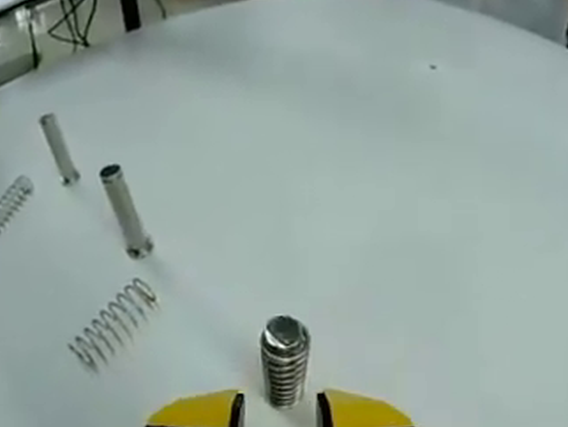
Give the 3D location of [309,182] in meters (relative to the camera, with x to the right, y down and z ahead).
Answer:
(0.017, -0.021, 0.252)

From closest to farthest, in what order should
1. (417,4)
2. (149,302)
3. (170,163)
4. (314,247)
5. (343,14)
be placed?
(149,302) → (314,247) → (170,163) → (343,14) → (417,4)

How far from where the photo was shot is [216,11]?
0.671 meters

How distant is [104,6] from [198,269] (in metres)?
4.036

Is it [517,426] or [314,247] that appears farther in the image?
[314,247]

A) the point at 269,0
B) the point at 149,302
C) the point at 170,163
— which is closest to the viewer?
the point at 149,302

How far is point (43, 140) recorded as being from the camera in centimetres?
31.1

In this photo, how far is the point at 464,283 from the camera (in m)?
0.189

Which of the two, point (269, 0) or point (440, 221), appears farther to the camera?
point (269, 0)

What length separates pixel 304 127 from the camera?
307 mm

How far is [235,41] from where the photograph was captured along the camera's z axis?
19.56 inches

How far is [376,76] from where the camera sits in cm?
40.1

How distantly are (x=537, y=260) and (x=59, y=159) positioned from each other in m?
0.339

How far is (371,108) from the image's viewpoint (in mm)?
338

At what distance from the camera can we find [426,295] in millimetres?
184

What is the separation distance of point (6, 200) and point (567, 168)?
0.492 metres

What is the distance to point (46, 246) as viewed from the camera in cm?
20.8

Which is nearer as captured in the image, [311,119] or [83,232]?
[83,232]

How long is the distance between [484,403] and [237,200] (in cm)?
18.5

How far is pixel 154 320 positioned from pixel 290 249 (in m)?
0.083

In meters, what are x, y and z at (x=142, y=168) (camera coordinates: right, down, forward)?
(-0.107, -0.035, 0.268)

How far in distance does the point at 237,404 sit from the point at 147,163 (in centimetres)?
22.3

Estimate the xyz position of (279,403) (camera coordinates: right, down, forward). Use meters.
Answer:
(-0.001, 0.077, 0.139)
